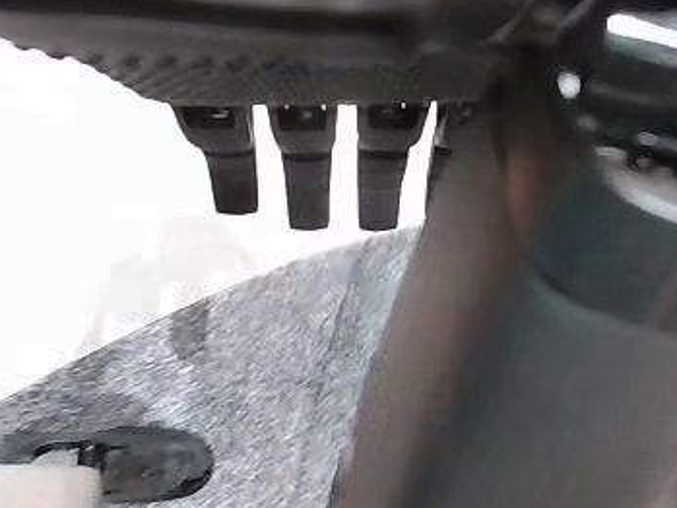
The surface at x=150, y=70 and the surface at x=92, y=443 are 54.3cm apart.
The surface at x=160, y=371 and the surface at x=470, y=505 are 58.2cm apart.
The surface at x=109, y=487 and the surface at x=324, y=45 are 57.1cm apart.
